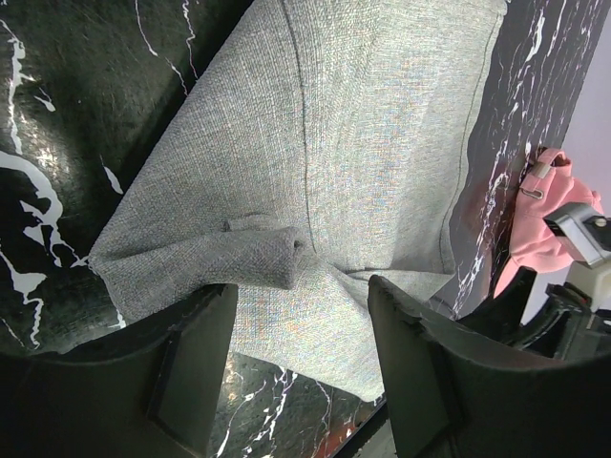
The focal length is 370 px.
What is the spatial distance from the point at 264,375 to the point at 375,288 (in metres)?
0.112

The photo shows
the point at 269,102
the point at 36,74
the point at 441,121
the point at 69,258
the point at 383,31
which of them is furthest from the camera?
the point at 441,121

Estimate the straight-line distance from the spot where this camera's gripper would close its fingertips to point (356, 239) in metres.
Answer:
0.085

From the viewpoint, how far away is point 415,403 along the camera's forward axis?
9.2 centimetres

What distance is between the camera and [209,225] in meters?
0.147

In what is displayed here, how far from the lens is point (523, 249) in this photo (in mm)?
499

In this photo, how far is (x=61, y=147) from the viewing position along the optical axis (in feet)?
0.348

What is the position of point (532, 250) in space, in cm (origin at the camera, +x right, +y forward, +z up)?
(30.3, 49.6, -2.4)

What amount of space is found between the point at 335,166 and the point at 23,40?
0.129m

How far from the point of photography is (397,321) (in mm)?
108

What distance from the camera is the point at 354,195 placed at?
8.31 inches

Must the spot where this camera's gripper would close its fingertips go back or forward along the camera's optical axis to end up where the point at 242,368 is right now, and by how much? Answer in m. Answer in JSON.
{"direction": "forward", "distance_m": 0.052}

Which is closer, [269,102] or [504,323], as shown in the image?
[269,102]

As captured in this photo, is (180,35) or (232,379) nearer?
(180,35)

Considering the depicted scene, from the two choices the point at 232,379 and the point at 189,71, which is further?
the point at 232,379

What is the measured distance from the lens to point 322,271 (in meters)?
0.184

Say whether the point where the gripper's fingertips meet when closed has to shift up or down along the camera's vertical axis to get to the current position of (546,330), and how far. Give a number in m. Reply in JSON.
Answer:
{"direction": "down", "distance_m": 0.040}

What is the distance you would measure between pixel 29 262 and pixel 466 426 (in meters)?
0.123

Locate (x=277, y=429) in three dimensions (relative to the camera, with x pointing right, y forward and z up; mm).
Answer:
(-20, 252, -135)

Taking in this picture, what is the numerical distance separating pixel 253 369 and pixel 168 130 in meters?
0.141

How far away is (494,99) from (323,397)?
0.284 meters

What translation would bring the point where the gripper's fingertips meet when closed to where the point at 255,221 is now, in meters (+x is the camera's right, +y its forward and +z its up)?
(-0.020, 0.013, 0.024)

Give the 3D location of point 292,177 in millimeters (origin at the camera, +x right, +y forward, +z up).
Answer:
(-6, 169, 25)

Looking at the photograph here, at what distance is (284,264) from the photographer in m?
0.134

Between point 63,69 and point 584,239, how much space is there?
299 millimetres

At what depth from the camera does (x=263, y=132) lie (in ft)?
0.478

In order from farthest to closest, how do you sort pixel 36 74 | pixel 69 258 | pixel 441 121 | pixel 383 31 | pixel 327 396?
pixel 327 396, pixel 441 121, pixel 383 31, pixel 69 258, pixel 36 74
